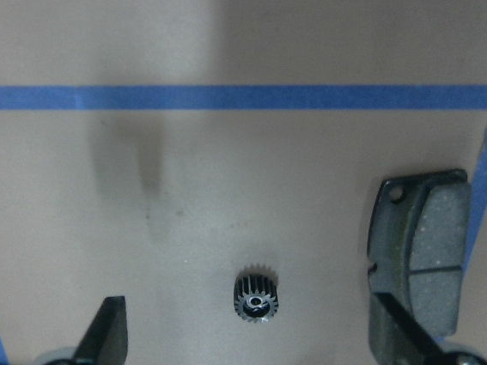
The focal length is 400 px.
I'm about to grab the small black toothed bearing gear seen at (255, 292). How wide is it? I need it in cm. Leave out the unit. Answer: 2.1
